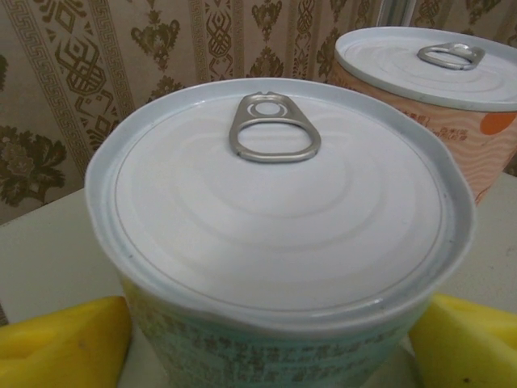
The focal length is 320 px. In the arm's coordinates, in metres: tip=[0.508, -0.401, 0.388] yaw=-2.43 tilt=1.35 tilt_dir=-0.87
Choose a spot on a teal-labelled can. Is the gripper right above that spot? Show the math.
Teal-labelled can: pixel (275, 218)
Going straight down, the gripper lands at: (267, 309)
Error right in the picture ≈ 0.000 m
Error up in the picture ≈ -0.013 m (measured parallel to the ground, though from here the point appears above the landing spot)
Picture right, in the arm's axes = (cos(yaw), sin(yaw)) = (cos(-2.43), sin(-2.43)) = (-0.757, -0.653)
Picture up, in the arm's axes = (-sin(yaw), cos(yaw)) = (0.653, -0.757)
Move = error right × picture right + error up × picture up = 0.000 × (-0.757, -0.653) + (-0.013) × (0.653, -0.757) = (-0.008, 0.010) m
Goal = tip + move = (0.508, -0.401) + (-0.008, 0.010) = (0.500, -0.391) m
Distance to move = √((-0.008)² + 0.010²) = 0.013 m
Lined up (within 0.02 m)? 0.013 < 0.02, so yes
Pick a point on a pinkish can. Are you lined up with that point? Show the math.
Pinkish can: pixel (436, 89)
Going straight down, the gripper lands at: (267, 309)
Error right in the picture ≈ 0.051 m
Error up in the picture ≈ 0.042 m
Picture right, in the arm's axes = (cos(yaw), sin(yaw)) = (cos(-2.43), sin(-2.43)) = (-0.757, -0.653)
Picture up, in the arm's axes = (-sin(yaw), cos(yaw)) = (0.653, -0.757)
Move = error right × picture right + error up × picture up = 0.051 × (-0.757, -0.653) + 0.042 × (0.653, -0.757) = (-0.011, -0.065) m
Goal = tip + move = (0.508, -0.401) + (-0.011, -0.065) = (0.497, -0.466) m
Distance to move = √((-0.011)² + (-0.065)²) = 0.066 m
Lined up (within 0.02 m)? 0.066 ≥ 0.02, so no
